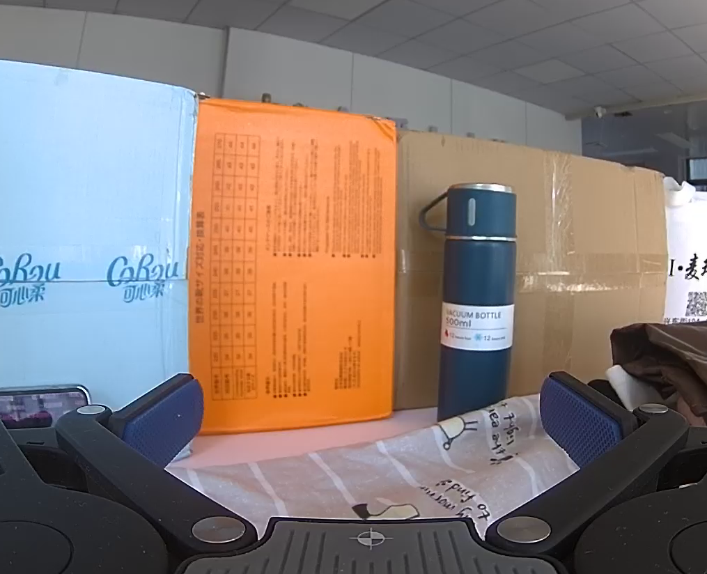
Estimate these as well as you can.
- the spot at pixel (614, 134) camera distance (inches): 209.4
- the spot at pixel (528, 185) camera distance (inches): 20.8
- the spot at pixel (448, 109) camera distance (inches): 185.2
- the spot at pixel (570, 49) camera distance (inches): 145.8
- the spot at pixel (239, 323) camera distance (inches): 16.8
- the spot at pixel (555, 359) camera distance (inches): 22.1
